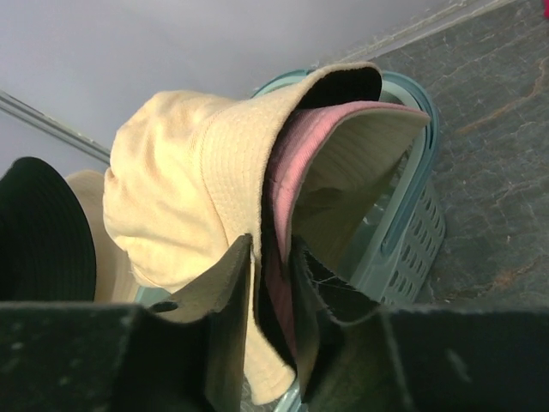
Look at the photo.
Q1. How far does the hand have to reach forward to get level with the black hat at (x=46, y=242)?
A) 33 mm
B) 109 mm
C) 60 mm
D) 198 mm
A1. B)

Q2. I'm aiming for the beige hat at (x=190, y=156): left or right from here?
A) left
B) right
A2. A)

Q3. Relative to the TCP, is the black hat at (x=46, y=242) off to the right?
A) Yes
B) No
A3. B)

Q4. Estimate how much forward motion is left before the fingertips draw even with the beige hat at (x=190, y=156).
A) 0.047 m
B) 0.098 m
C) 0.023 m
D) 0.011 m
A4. A)

